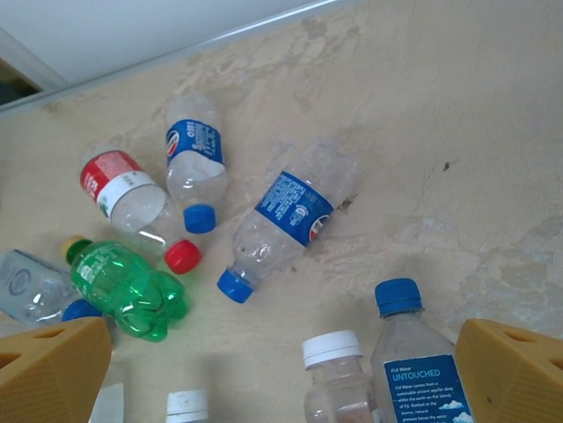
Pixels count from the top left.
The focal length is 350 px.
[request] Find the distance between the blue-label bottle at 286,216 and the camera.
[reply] 10.9 inches
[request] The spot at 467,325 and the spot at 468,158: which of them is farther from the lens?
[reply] The spot at 468,158
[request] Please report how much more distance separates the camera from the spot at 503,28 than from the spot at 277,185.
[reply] 1.9 inches
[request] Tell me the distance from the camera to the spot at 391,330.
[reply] 9.0 inches
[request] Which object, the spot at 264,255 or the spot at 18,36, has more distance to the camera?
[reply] The spot at 18,36
